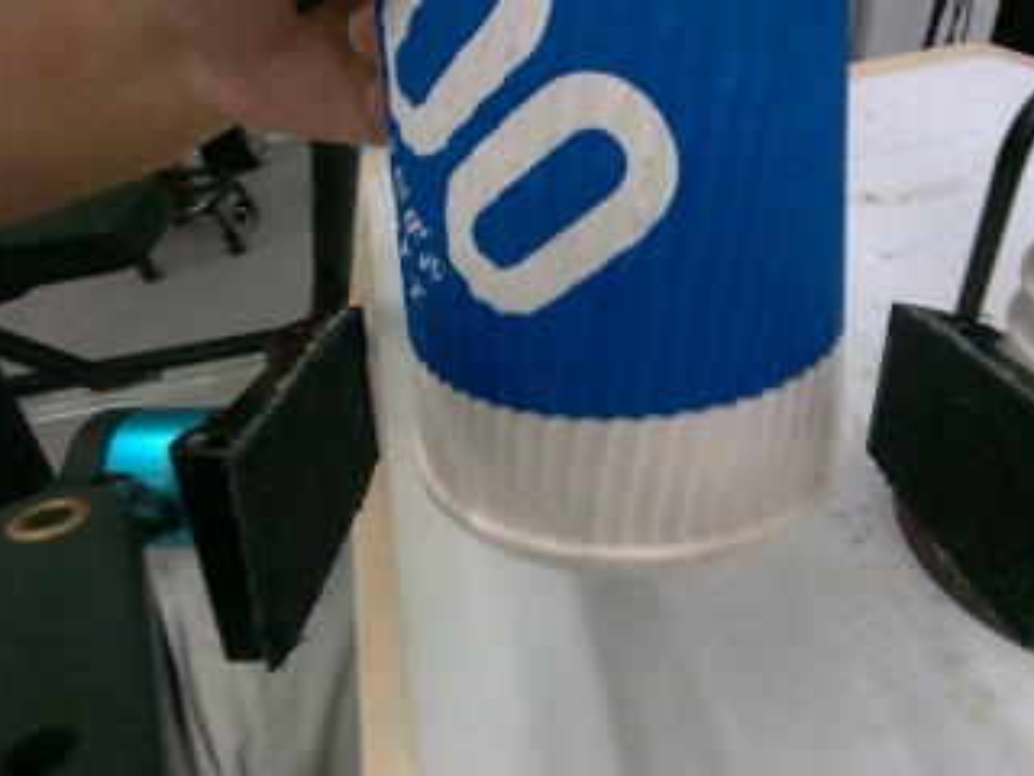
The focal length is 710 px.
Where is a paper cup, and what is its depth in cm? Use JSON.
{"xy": [618, 134], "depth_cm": 8.6}
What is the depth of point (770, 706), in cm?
18.5
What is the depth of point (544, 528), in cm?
10.7
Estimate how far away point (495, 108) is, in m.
0.088
